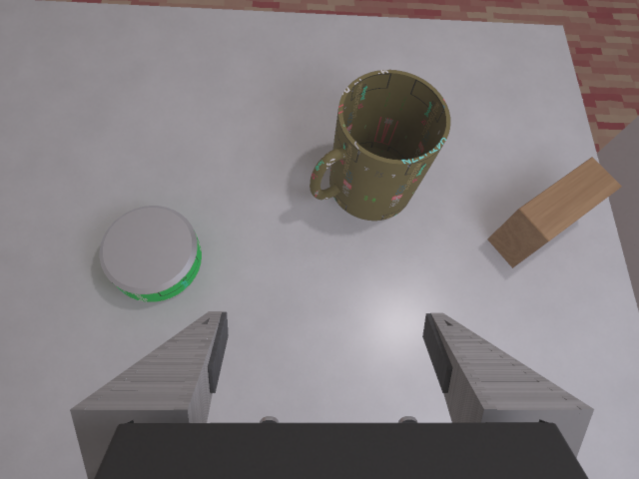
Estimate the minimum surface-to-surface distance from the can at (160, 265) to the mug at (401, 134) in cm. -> 11.2
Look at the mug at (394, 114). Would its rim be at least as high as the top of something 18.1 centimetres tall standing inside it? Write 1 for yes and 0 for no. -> 0
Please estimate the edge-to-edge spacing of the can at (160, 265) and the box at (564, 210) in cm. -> 28.5
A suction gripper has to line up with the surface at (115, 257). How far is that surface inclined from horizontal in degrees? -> 0
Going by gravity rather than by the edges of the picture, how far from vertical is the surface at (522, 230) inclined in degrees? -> 0
